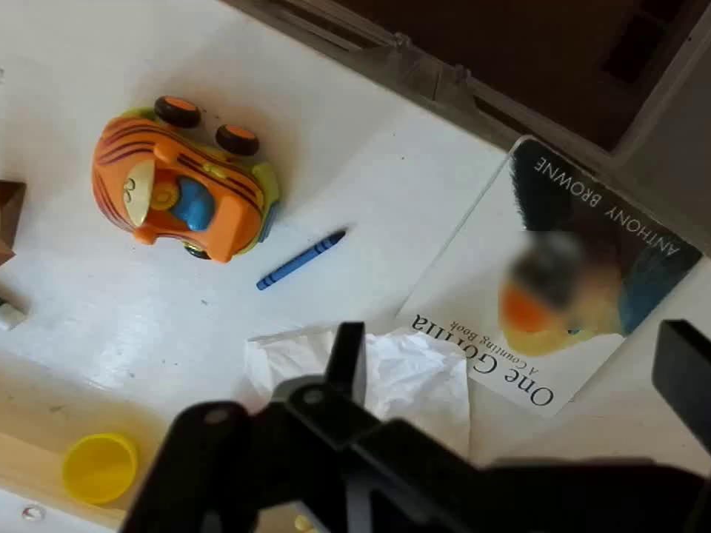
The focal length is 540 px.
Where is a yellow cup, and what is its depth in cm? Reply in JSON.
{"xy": [100, 465], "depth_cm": 49.3}
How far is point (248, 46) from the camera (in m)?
0.363
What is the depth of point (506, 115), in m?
1.347
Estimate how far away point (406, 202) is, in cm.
39.9
